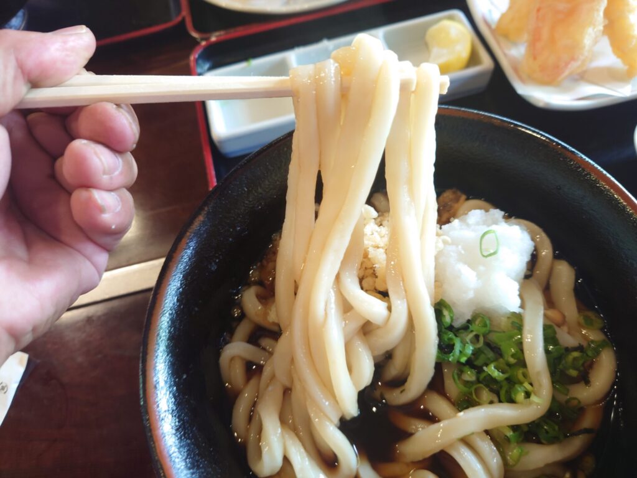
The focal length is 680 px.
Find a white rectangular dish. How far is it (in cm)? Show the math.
Pixel: (279, 114)
Opposite edges: (208, 119), (475, 37)
Size in the image = √((475 - 208)² + (119 - 37)²) = 279 px
Real size ≈ 17.5 cm
Distance from the camera = focal length × real size / size in the image = 680 × 17.5 / 279 = 42.7 cm
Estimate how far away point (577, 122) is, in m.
0.387
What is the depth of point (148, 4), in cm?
48.3
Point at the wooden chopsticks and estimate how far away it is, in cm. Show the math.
Pixel: (160, 90)
Opposite edges: (17, 106), (446, 81)
Size in the image = √((446 - 17)² + (106 - 81)²) = 430 px
Real size ≈ 16.8 cm
Distance from the camera = focal length × real size / size in the image = 680 × 16.8 / 430 = 26.6 cm
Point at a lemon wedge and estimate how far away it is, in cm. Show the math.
Pixel: (449, 45)
Opposite edges: (444, 20), (453, 71)
Size in the image = √((453 - 444)² + (71 - 20)²) = 52 px
Real size ≈ 3.1 cm
Distance from the camera = focal length × real size / size in the image = 680 × 3.1 / 52 = 40.5 cm
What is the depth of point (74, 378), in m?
0.340
